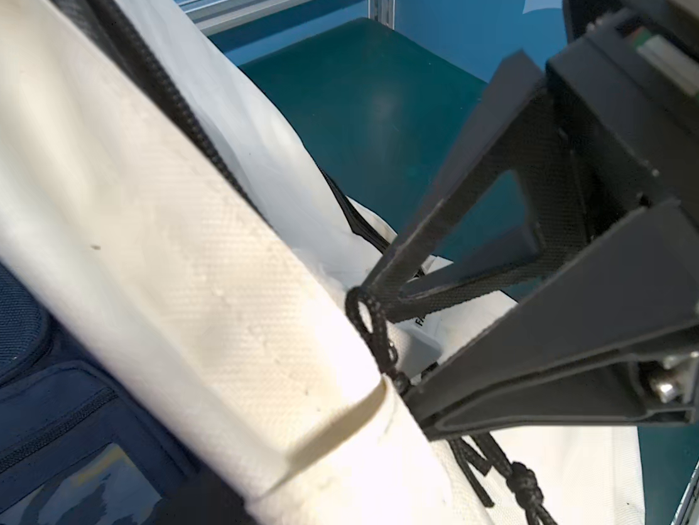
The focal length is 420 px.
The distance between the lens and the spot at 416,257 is 11.6cm.
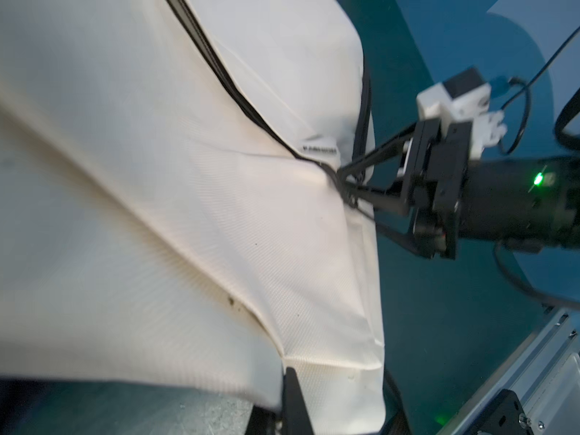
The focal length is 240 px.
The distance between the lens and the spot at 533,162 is 16.7cm.
